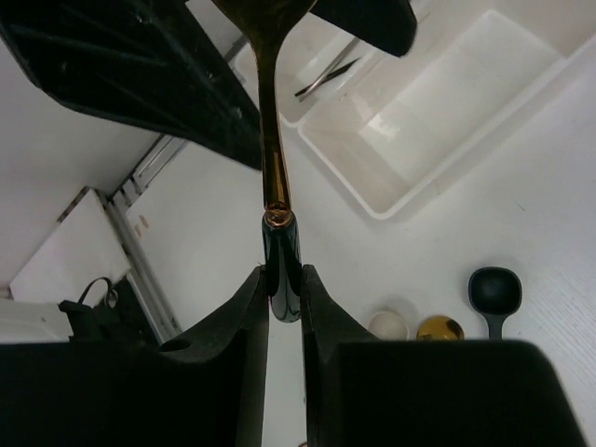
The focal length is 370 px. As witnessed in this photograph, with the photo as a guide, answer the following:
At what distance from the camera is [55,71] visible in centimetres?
11.6

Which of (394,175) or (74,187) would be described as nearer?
(394,175)

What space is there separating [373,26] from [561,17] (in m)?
0.318

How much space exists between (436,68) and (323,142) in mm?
160

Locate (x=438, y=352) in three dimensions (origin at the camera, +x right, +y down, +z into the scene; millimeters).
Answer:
(12, 11, 33)

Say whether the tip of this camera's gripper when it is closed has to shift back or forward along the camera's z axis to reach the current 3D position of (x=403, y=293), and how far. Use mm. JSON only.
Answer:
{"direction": "forward", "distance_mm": 249}

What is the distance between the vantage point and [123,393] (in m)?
0.033

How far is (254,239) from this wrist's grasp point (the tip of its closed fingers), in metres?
0.350

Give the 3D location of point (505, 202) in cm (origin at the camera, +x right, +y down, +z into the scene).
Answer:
(20.9, -2.4, 37.3)

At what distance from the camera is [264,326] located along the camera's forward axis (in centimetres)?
11.1

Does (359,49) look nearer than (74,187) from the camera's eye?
Yes

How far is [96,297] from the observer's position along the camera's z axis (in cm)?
60.4

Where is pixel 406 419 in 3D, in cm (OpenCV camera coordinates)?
(0.9, 1.6, 2.9)

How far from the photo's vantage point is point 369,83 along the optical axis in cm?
39.5

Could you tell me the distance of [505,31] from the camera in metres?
0.401

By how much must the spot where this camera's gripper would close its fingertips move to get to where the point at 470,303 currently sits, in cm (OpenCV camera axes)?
(17.7, 5.8, 21.9)

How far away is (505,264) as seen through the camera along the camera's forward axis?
0.362m

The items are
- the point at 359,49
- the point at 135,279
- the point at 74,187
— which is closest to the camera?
the point at 359,49

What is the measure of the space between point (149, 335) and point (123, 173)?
33.8 centimetres

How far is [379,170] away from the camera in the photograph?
0.433 meters

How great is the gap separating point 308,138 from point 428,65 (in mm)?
177

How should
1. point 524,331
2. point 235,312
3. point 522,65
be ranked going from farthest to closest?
1. point 522,65
2. point 524,331
3. point 235,312

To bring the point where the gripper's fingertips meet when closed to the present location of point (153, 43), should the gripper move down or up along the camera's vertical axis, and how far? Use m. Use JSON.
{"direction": "up", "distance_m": 0.070}

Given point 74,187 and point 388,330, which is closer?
point 388,330

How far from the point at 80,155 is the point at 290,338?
1.585 ft

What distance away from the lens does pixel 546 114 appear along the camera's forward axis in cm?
37.1

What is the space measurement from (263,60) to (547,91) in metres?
0.329
